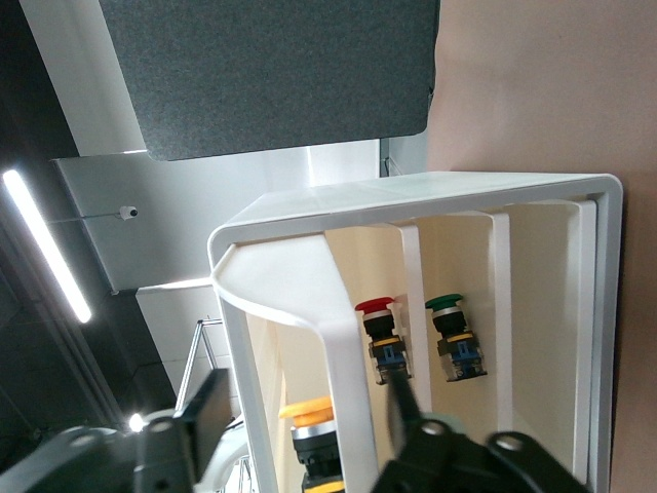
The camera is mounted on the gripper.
[request] Which is farther from the spot the photo was taken from, the spot at pixel (418, 313) or the spot at pixel (339, 324)? Tell me briefly.
[reply] The spot at pixel (418, 313) is further.
[request] farther from camera: the spot at pixel (366, 384) or the spot at pixel (572, 35)? Tell me briefly.
[reply] The spot at pixel (572, 35), it's more distant.
[request] camera to the spot at pixel (261, 364) distance pls
Round it. Tell me briefly.
[reply] The spot at pixel (261, 364) sits about 31 cm away.
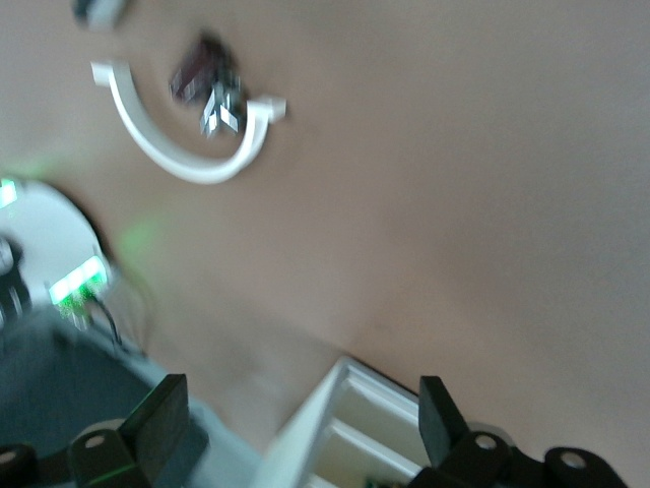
[request] Which is farther from the spot the photo was taken from, the spot at pixel (210, 343) or the spot at pixel (488, 389)? Tell me briefly.
[reply] The spot at pixel (210, 343) is further.
[request] farther from camera: the spot at pixel (474, 57) or the spot at pixel (308, 227)? Tell me briefly.
[reply] The spot at pixel (308, 227), it's more distant.
[request] camera to the spot at pixel (495, 288) distance pls
Round it. Tell me briefly.
[reply] The spot at pixel (495, 288) sits about 38 cm away.
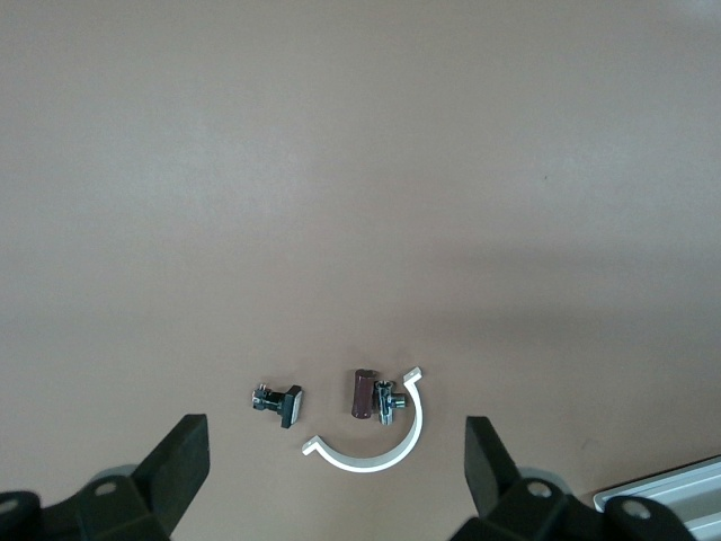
[request] camera to the spot at pixel (297, 30) distance pls
Round it. Tell me briefly.
[reply] The spot at pixel (297, 30) sits about 54 cm away.
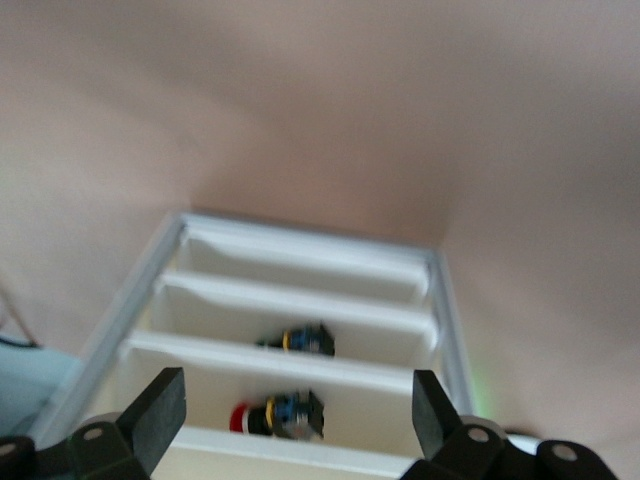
[request] camera to the spot at pixel (437, 44) distance pls
Round it. Tell me briefly.
[reply] The spot at pixel (437, 44) sits about 28 cm away.
